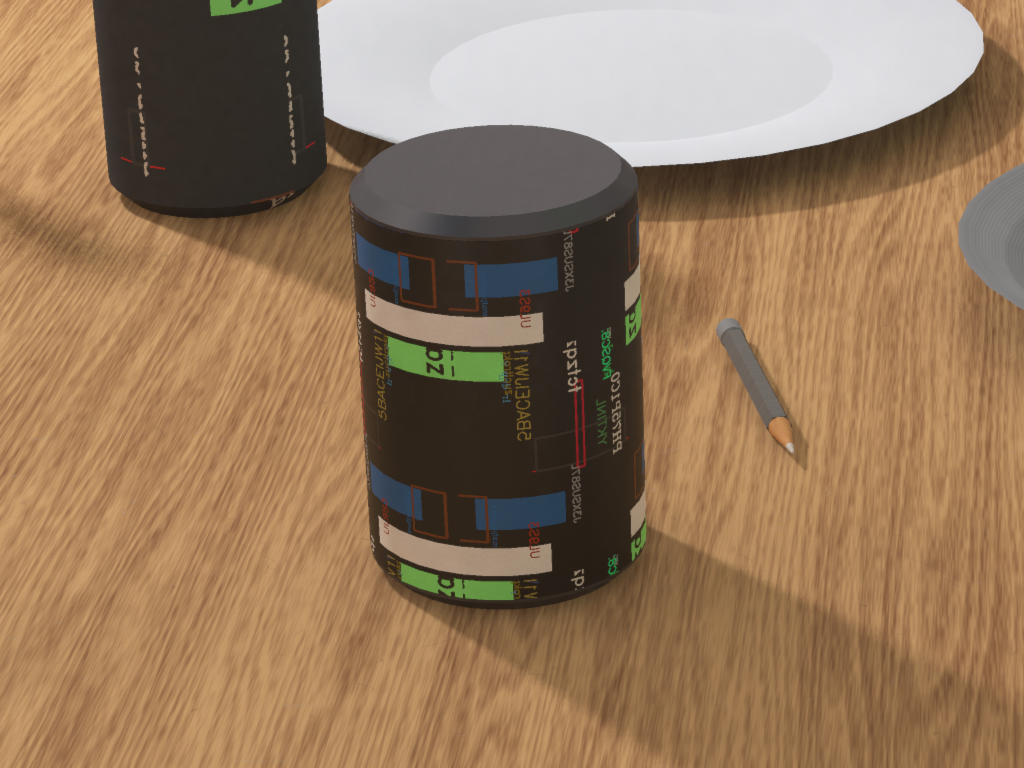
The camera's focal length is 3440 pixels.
depth diff the plate seen at (x=644, y=69) - the can seen at (x=501, y=364) = 16.0 in
deeper of the surface at (x=923, y=97) and the pencil seen at (x=755, y=382) = The surface at (x=923, y=97)
depth to the surface at (x=1000, y=287) = 40.1 in
distance camera to the surface at (x=930, y=401) = 39.5 in
sensor-to-surface at (x=463, y=739) distance = 32.9 in
